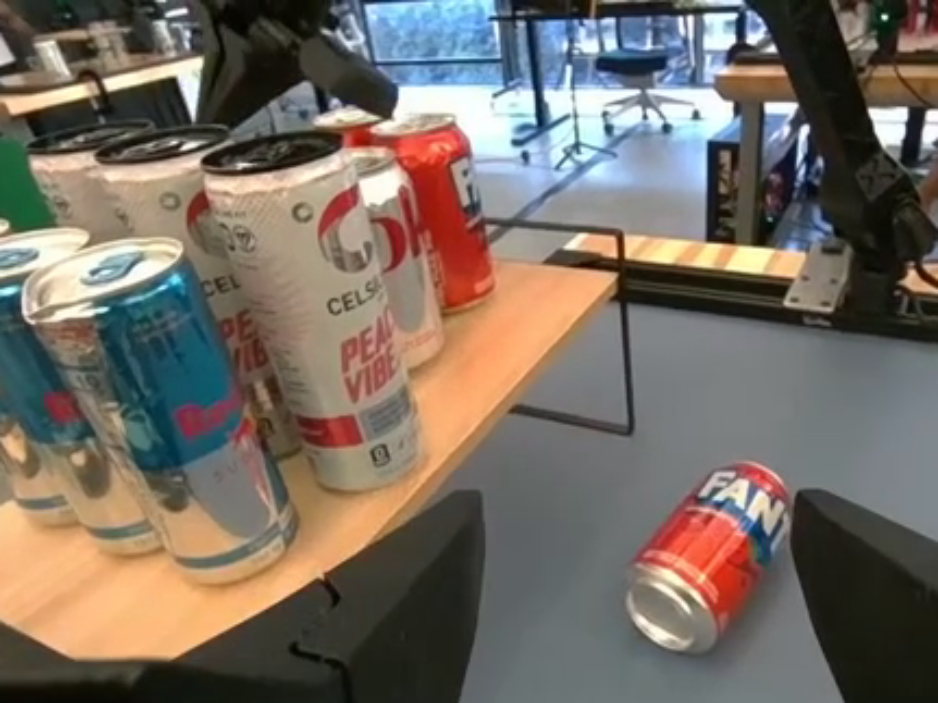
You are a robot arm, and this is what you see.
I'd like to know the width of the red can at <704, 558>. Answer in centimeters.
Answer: Maybe 6.1 cm.
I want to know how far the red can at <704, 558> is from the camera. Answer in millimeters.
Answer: Approximately 392 mm.
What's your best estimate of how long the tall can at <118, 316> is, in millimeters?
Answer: 135 mm or so.
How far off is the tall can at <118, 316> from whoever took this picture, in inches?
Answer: 8.6 in or so.
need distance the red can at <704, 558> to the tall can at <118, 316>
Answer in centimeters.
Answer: I get 29.9 cm.
